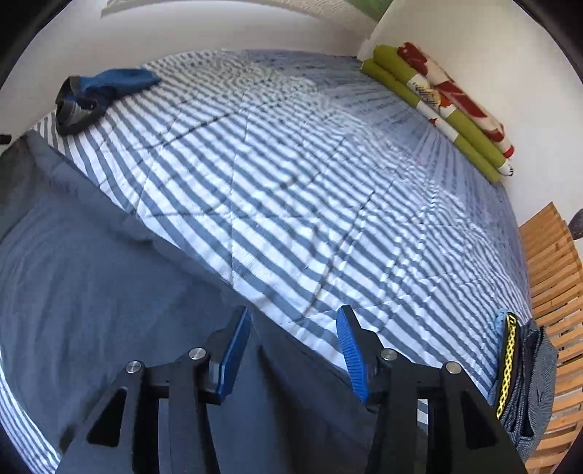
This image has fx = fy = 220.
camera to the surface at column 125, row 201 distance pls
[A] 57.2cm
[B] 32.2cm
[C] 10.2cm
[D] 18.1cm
D
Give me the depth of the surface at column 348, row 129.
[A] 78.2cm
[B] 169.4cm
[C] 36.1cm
C
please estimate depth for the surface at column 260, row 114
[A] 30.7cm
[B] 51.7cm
A
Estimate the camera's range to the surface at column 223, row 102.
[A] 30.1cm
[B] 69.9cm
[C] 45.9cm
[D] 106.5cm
A
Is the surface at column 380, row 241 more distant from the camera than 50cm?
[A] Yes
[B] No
B
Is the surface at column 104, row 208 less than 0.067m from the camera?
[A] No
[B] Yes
A
